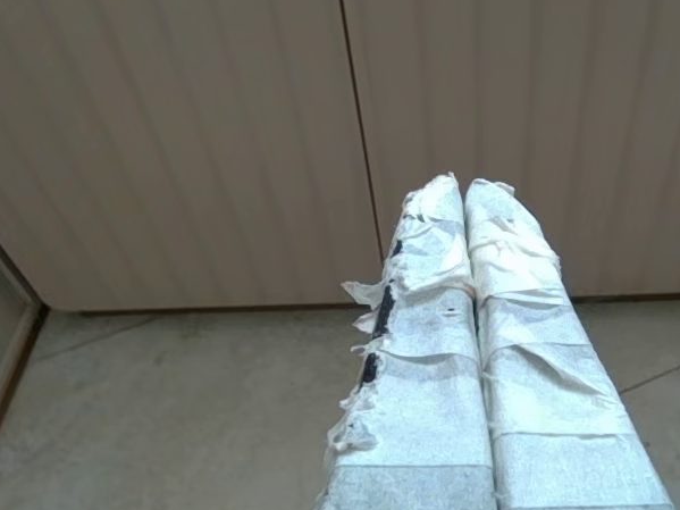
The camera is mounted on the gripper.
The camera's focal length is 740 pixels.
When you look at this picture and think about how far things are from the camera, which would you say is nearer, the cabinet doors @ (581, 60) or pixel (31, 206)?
The cabinet doors @ (581, 60)
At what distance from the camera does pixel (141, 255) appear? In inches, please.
32.8 inches
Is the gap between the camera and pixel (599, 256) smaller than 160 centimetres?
Yes
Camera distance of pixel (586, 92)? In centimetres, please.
61.4 centimetres
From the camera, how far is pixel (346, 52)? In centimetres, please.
59.8 centimetres
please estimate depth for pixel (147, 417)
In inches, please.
34.4 inches
